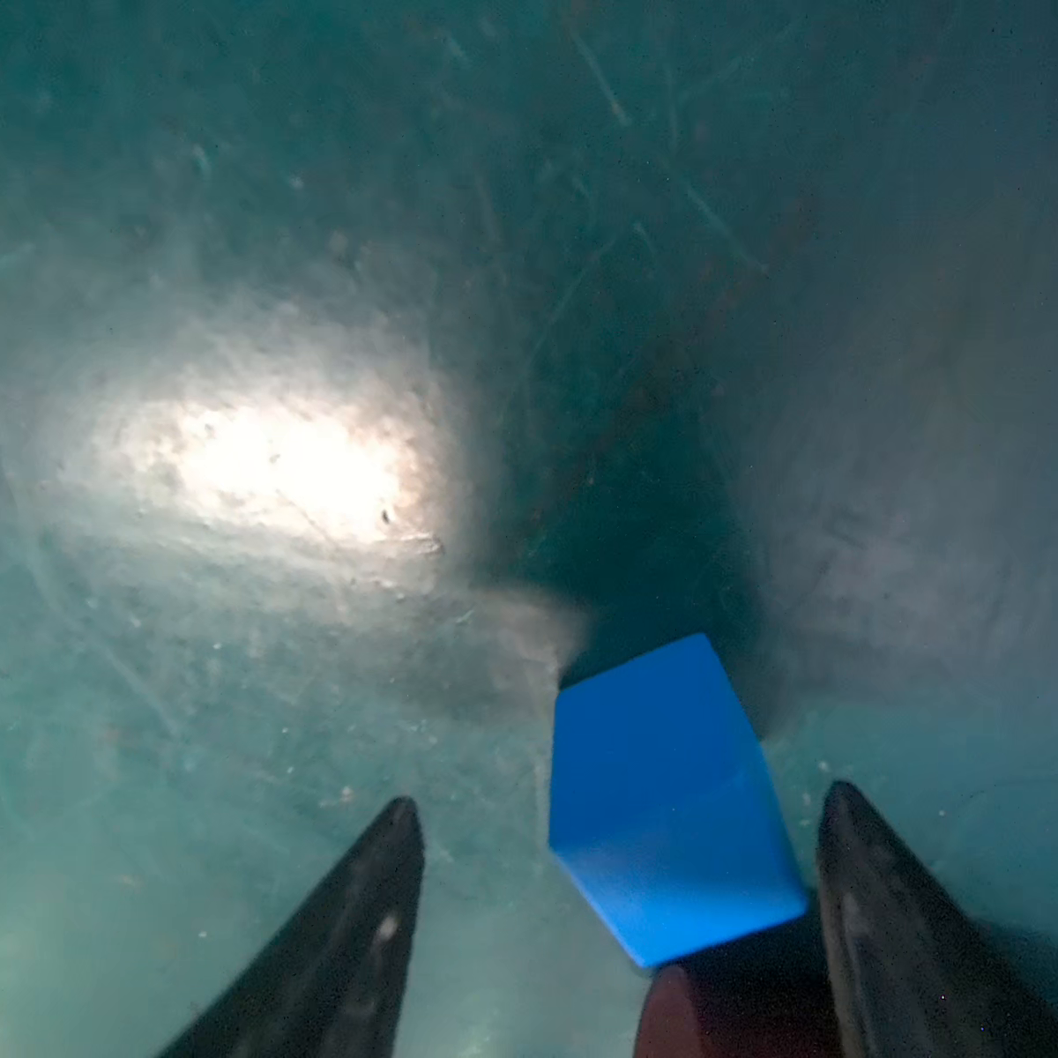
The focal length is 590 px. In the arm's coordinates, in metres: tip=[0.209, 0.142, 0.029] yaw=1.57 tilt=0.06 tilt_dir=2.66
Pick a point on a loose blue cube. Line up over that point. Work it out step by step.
Loose blue cube: at (669, 805)
Spot straight below the gripper: (598, 824)
Offset right in the picture: about 0.009 m
Offset up in the picture: about 0.015 m
Picture right, in the arm's axes = (cos(yaw), sin(yaw)) = (cos(1.57), sin(1.57)) = (0.001, 1.000)
Picture up, in the arm's axes = (-sin(yaw), cos(yaw)) = (-1.000, 0.001)
Move = offset right * picture right + offset up * picture up = 0.009 * (0.001, 1.000) + 0.015 * (-1.000, 0.001) = (-0.015, 0.009) m
Target = tip + move = (0.209, 0.142) + (-0.015, 0.009) = (0.194, 0.151) m
Length of the move = sqrt((-0.015)^2 + 0.009^2) = 0.017 m
Lined up before the move (within 0.02 m)? 0.017 < 0.02, so yes
